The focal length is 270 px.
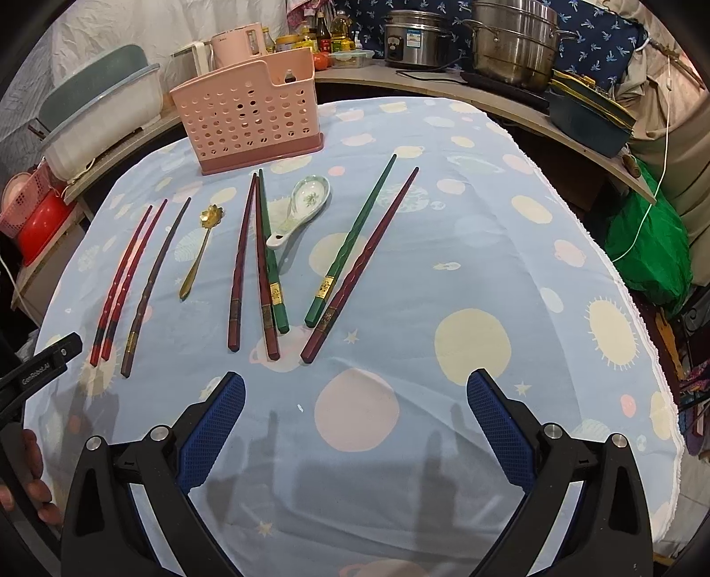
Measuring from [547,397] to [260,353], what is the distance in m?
0.188

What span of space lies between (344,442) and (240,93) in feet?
1.194

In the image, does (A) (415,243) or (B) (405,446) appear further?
(A) (415,243)

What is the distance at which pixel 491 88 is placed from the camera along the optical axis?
1.800 ft

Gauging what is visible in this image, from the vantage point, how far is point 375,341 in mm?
172

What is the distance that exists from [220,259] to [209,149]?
0.203m

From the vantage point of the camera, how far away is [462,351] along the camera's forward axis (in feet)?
0.528

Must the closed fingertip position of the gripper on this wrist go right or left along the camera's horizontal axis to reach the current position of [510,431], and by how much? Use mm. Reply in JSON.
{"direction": "right", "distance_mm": 48}

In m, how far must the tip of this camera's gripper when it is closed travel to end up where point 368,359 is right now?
0.036

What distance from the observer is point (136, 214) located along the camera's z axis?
298 mm

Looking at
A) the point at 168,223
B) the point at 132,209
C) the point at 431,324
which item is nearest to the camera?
the point at 431,324

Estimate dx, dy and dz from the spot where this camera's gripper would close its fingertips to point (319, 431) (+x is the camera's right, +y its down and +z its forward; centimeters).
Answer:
(-2.2, 3.7, 1.1)

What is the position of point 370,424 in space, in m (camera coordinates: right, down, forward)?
(0.008, 0.069, 0.140)

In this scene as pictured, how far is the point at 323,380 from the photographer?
0.522ft

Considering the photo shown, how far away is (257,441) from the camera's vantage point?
137mm

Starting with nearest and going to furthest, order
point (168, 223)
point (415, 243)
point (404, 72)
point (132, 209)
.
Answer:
point (415, 243)
point (168, 223)
point (132, 209)
point (404, 72)

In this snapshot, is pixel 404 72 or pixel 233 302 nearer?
pixel 233 302

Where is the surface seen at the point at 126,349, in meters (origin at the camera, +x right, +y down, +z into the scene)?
(-0.196, 0.043, 0.171)

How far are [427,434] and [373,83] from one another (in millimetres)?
796

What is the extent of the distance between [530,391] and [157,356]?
10.52 inches

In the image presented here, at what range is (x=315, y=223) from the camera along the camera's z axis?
244mm

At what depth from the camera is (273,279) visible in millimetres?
203

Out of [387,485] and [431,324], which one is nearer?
[387,485]

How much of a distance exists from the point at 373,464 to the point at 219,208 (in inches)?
10.91

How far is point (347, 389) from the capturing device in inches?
6.07

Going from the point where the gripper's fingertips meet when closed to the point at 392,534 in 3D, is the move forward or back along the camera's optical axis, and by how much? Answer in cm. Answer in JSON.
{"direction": "back", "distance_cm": 2.8}

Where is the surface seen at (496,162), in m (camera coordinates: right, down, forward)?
(0.182, -0.177, 0.293)
